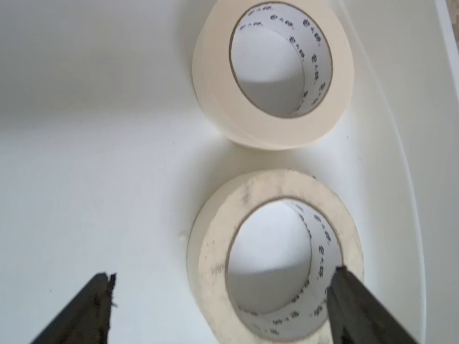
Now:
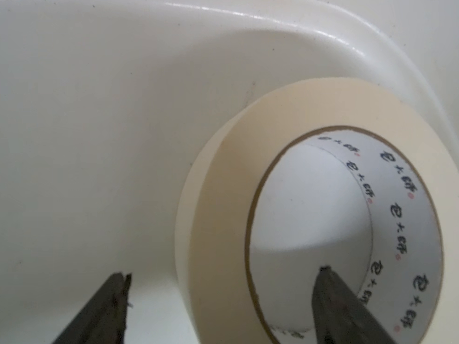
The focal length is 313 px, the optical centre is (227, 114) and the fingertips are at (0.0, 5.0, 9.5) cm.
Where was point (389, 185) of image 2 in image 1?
[308, 42]
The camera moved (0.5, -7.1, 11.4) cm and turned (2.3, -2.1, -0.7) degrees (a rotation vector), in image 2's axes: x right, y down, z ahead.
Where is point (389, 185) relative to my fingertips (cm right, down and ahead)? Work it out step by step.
Same point in image 1: (308, 42)
Lens distortion: small, but non-square pixels can throw off triangulation
Estimated depth ≈ 13.8 cm
Right of the camera ≈ 7.1 cm
Down from the camera ≈ 2.9 cm
Offset = (right, down, depth) - fingertips = (7.1, 2.9, 13.8) - (0.0, 5.0, 9.5) = (7.1, -2.1, 4.3) cm
Between the fingers? no
